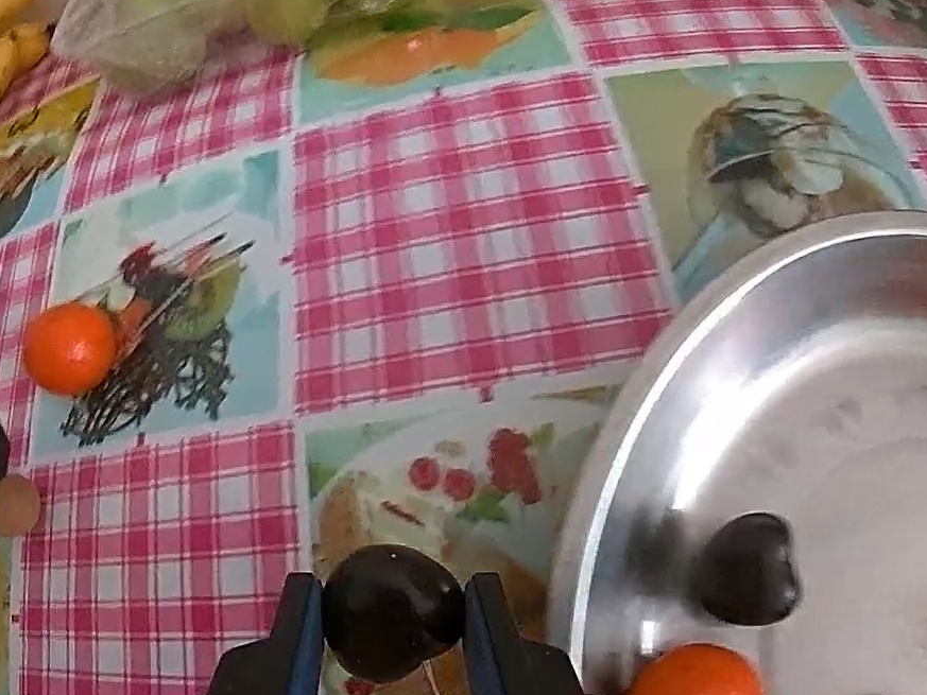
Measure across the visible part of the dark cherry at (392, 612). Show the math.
Real size ≈ 2.4 cm
Edge pixels: (354, 552), (423, 661)
Apparent size = √((423 - 354)² + (661 - 552)²) = 129 px
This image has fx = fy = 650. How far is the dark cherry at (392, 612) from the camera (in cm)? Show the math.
Distance from the camera = focal length × real size / apparent size = 650 × 2.4 / 129 = 12.1 cm
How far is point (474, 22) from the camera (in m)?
0.244
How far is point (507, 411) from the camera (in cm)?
19.0
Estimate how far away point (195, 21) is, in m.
0.237
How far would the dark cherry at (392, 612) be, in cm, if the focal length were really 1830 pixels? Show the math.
Distance from the camera = focal length × real size / apparent size = 1830 × 2.4 / 129 = 34.0 cm
